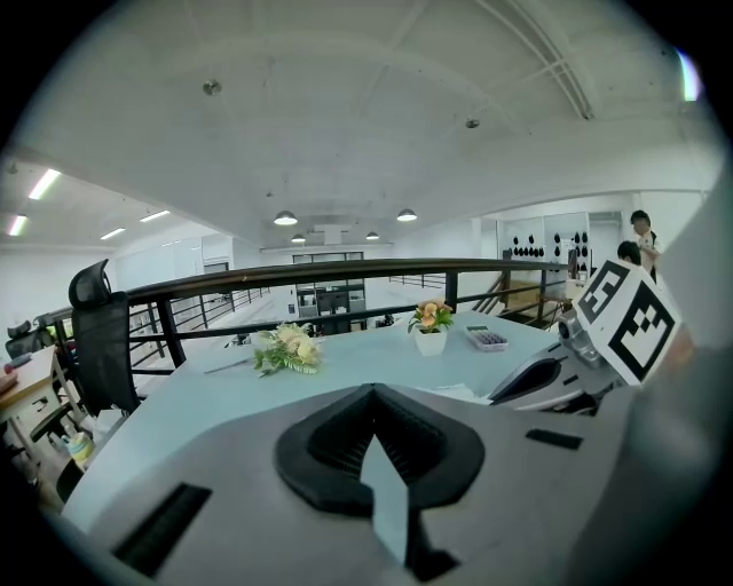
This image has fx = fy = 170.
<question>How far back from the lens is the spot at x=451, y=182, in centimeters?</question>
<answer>It's roughly 345.0 centimeters from the lens.</answer>
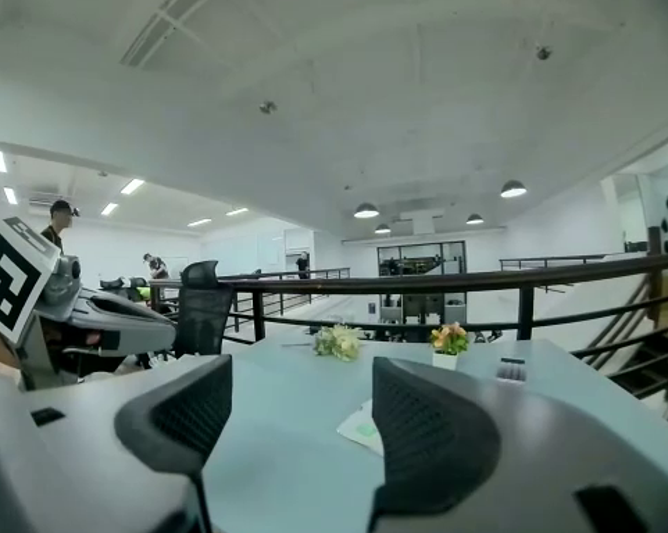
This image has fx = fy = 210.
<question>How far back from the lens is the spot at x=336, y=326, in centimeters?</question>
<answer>It's roughly 79.9 centimeters from the lens.</answer>
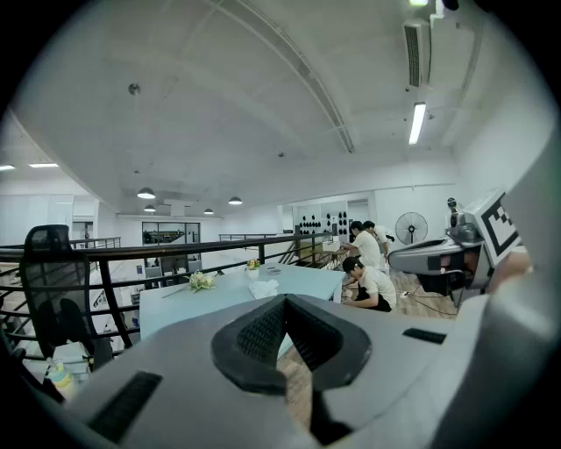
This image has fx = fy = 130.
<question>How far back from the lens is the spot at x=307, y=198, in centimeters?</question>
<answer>It's roughly 428.4 centimeters from the lens.</answer>
